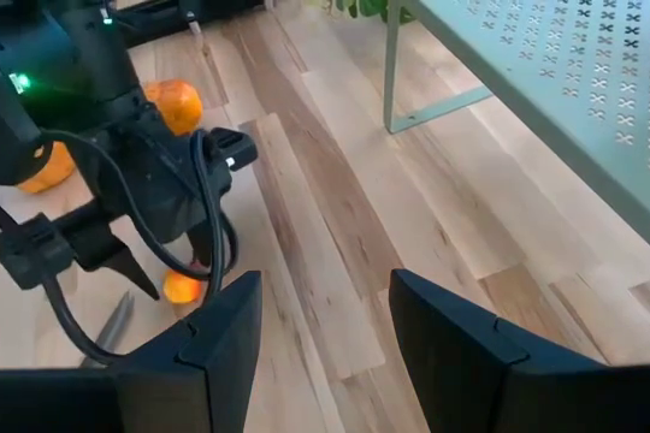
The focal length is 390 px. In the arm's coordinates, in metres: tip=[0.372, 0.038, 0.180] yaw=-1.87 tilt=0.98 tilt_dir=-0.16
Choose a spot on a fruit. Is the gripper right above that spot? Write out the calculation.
Fruit: at (173, 95)
Going straight down, the gripper lands at: (371, 400)
Gap right in the picture: about -0.161 m
Gap up in the picture: about 0.274 m
Picture right, in the arm's axes = (cos(yaw), sin(yaw)) = (cos(-1.87), sin(-1.87)) = (-0.295, -0.956)
Picture up, in the arm's axes = (-sin(yaw), cos(yaw)) = (0.956, -0.295)
Move = gap right * picture right + gap up * picture up = -0.161 * (-0.295, -0.956) + 0.274 * (0.956, -0.295) = (0.309, 0.073) m
New position = tip + move = (0.372, 0.038) + (0.309, 0.073) = (0.681, 0.111) m
Distance to move = sqrt(0.309^2 + 0.073^2) = 0.318 m
Lined up (within 0.02 m)? 0.318 >= 0.02, so no
